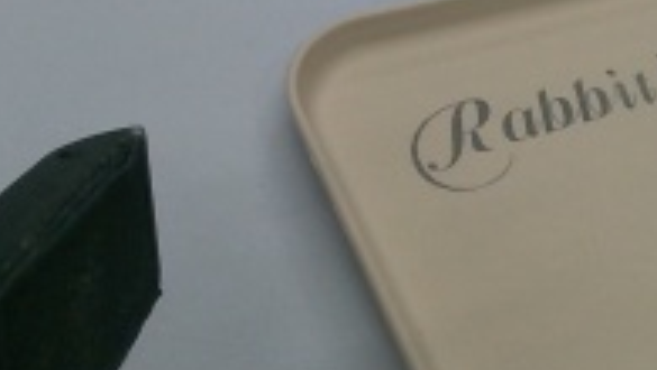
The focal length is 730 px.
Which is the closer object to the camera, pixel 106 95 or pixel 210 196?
pixel 210 196

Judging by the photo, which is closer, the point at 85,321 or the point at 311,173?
the point at 85,321

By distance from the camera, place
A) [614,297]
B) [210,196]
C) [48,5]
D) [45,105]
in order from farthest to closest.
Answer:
[48,5] > [45,105] > [210,196] > [614,297]

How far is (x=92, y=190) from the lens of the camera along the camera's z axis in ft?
0.266

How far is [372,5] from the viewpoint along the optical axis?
0.255 meters

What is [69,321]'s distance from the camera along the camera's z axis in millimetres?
76

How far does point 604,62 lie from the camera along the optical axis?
235mm

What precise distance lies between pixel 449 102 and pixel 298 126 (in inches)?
1.94

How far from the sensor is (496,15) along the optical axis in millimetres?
246

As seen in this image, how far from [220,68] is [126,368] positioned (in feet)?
0.330

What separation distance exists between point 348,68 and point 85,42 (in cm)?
8.7

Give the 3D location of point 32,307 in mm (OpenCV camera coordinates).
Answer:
(-27, 11, 69)

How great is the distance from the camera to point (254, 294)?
0.599ft

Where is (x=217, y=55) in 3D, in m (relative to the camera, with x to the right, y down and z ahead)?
(-0.036, -0.042, 0.238)

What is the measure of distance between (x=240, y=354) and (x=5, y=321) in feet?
0.365

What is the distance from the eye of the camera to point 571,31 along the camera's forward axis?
0.245 m

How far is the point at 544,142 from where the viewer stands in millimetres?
212

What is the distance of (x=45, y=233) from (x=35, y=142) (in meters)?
0.153

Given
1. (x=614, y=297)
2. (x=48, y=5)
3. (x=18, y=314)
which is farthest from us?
(x=48, y=5)

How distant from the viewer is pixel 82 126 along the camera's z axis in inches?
8.58

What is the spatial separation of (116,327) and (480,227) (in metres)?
0.124

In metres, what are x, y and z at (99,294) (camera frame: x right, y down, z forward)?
(-0.025, 0.012, 0.083)

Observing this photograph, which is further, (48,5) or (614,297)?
(48,5)
